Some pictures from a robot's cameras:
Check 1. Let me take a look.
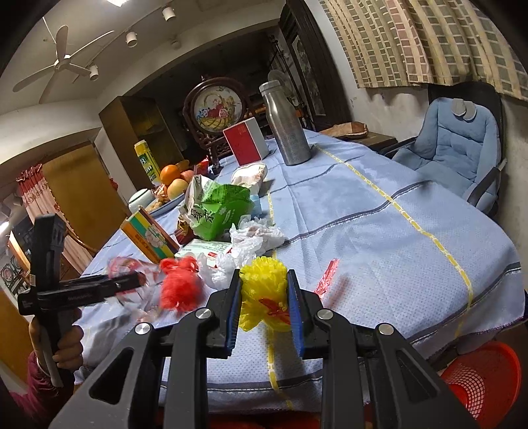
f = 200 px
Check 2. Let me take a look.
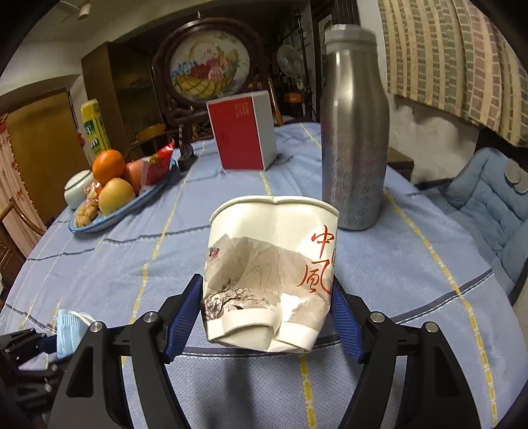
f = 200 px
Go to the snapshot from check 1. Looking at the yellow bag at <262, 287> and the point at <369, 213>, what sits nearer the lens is the yellow bag at <262, 287>.
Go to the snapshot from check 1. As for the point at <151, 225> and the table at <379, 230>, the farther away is the point at <151, 225>.
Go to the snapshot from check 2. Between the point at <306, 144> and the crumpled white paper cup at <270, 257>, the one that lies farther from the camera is the point at <306, 144>.
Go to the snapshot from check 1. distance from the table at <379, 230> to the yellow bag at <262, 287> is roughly 14.1 centimetres
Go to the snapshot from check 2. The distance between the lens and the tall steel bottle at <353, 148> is 16.6 centimetres.
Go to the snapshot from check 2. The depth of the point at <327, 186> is 21.1 centimetres.
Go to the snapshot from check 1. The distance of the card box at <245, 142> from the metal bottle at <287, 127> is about 23.1 centimetres.
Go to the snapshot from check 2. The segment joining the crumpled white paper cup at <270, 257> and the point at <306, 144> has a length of 41.0 centimetres.
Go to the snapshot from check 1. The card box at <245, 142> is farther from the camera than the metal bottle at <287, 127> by 19.5 centimetres.
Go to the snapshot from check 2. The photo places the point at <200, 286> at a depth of 10.9 centimetres.
